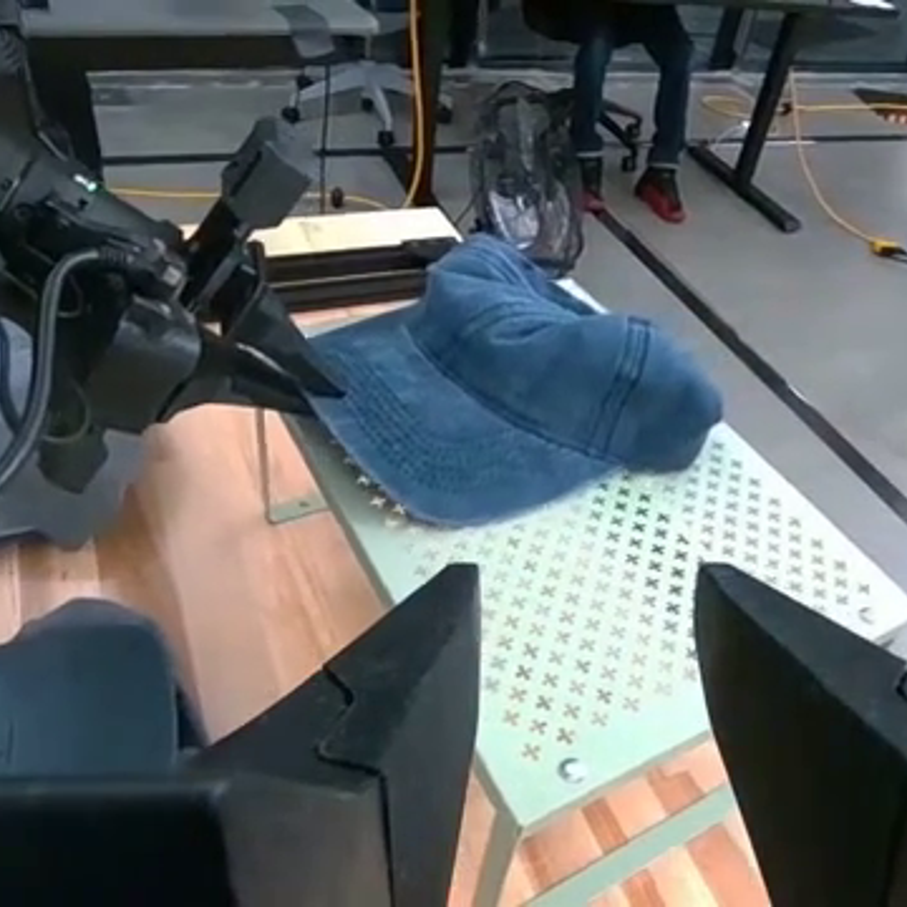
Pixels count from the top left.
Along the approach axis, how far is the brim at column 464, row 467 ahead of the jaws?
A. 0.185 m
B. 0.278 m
B
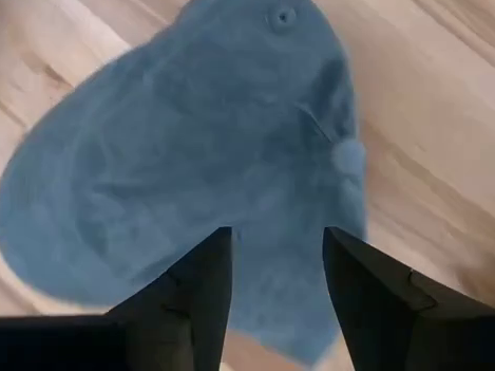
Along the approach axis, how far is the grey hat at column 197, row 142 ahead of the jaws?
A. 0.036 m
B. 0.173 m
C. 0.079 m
C
